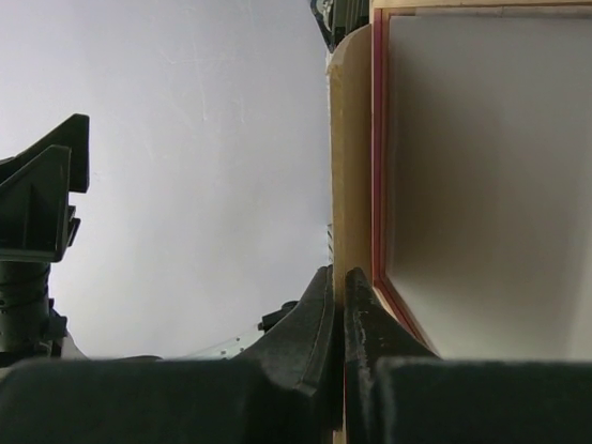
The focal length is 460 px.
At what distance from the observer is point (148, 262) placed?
91.6 centimetres

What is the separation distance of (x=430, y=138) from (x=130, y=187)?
623 millimetres

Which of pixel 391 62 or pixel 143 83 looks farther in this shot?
pixel 143 83

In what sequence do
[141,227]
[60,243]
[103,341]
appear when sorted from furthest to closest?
[103,341] → [141,227] → [60,243]

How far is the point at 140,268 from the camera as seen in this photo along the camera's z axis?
3.010ft

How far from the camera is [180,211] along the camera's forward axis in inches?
35.04

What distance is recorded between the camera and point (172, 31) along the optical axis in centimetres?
77.9

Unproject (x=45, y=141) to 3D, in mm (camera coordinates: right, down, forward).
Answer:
(-223, -72, 436)

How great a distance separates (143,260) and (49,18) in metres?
0.432

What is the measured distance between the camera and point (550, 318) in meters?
0.259

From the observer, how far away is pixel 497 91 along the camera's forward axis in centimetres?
28.5

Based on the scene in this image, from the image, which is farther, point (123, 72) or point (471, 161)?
point (123, 72)

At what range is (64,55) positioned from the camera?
770 millimetres

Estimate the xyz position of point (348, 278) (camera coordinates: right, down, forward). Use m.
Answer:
(0.014, 0.015, 0.123)

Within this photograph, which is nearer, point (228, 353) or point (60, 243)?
point (60, 243)

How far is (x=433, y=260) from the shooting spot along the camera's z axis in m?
0.428

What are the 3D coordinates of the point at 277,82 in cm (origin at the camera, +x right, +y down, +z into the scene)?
(-3.0, -24.9, 83.2)

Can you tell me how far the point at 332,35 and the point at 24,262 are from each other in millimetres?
365

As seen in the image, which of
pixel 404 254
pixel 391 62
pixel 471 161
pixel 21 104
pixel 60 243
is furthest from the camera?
pixel 21 104

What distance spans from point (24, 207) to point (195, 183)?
1.703 feet

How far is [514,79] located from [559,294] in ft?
0.425

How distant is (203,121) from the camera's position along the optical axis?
837 millimetres

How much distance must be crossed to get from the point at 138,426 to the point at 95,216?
35.70 inches
